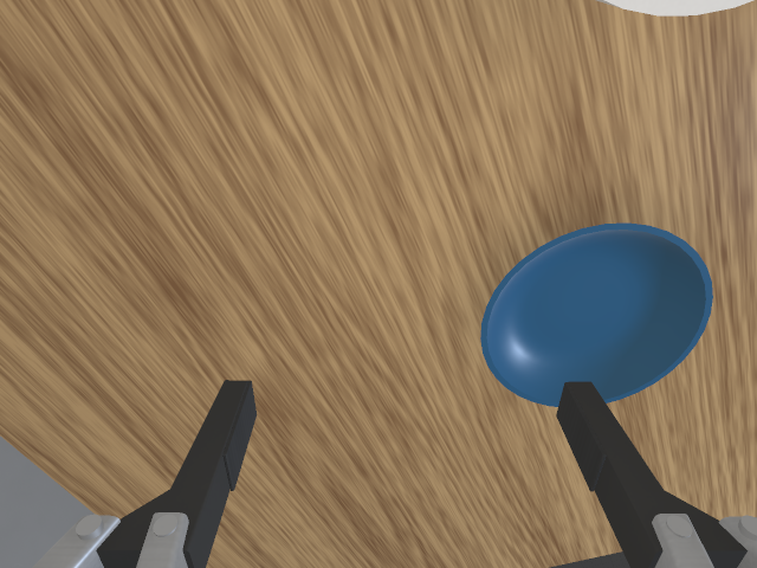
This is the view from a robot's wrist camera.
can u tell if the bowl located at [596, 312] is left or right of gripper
Right
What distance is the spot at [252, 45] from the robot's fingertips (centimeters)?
Approx. 14.3 cm
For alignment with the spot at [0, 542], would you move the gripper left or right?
Left
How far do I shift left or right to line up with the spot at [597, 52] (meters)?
0.076 m right
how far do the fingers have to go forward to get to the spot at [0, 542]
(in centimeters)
Approx. 9.0 cm
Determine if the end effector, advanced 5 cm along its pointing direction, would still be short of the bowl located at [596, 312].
Yes
